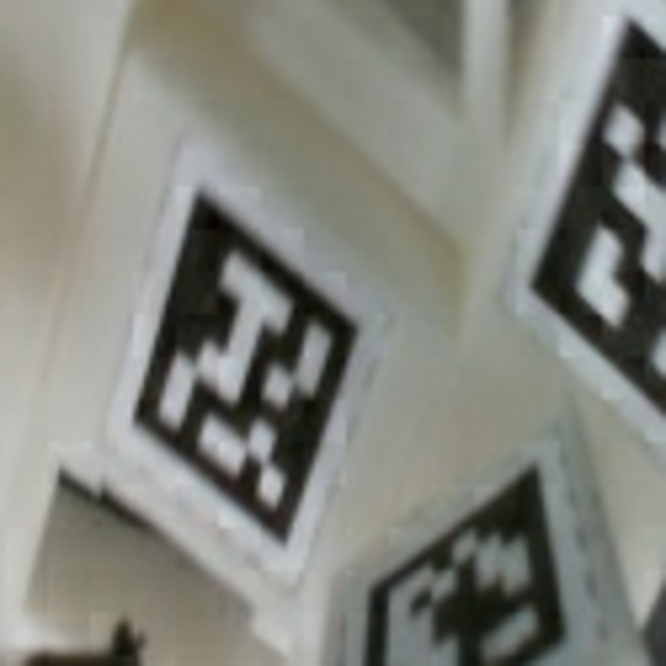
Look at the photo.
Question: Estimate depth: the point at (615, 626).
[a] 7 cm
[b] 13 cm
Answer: a

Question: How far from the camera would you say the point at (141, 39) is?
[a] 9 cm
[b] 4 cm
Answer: a

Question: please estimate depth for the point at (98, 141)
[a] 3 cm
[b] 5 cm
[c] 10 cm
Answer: c

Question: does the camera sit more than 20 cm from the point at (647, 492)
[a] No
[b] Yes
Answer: a

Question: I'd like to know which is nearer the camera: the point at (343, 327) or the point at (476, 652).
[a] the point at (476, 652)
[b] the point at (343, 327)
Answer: a

